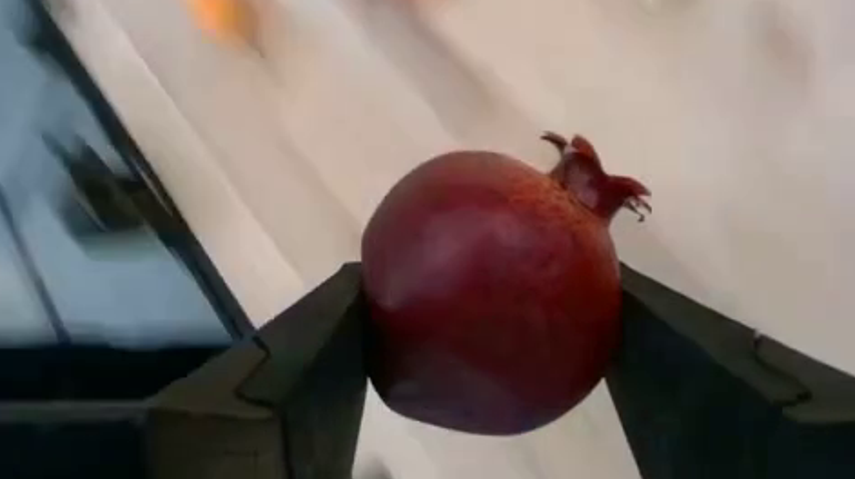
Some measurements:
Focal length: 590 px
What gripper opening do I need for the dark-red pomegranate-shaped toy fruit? 0.041 meters
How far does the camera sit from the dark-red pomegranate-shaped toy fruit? 0.083 meters
